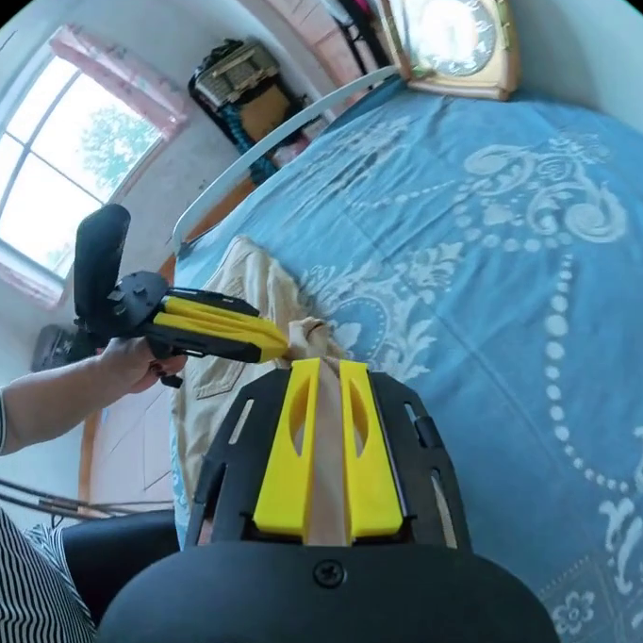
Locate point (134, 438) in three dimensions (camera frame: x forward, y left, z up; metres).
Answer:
(2.407, 2.173, -1.237)

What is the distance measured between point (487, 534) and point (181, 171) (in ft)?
13.255

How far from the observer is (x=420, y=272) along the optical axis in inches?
14.44

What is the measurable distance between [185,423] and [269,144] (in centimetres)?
95.5

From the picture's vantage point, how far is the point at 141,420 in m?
2.480

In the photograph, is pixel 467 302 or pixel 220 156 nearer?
pixel 467 302

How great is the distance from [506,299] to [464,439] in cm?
17.5

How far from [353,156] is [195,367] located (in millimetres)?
672

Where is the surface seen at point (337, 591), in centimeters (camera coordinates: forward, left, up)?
(3.3, -0.2, -5.1)

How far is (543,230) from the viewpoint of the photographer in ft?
0.939

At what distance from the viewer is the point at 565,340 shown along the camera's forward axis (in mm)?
214

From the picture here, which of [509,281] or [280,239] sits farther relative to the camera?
[280,239]

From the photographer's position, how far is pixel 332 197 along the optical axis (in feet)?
2.016

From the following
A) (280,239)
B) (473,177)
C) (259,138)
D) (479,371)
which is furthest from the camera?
(259,138)

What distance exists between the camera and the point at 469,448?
0.220 m

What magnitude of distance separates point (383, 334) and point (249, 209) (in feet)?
2.447

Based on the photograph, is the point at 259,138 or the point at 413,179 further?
the point at 259,138

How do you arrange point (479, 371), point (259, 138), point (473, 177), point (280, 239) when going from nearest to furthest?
1. point (479, 371)
2. point (473, 177)
3. point (280, 239)
4. point (259, 138)

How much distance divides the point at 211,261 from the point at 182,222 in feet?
1.065

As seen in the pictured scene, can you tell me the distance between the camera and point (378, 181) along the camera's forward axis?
1.804ft

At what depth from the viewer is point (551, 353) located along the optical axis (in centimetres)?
21.8

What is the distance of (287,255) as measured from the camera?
1.919 feet

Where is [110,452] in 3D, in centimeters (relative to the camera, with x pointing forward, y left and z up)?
(268.3, 294.2, -163.1)
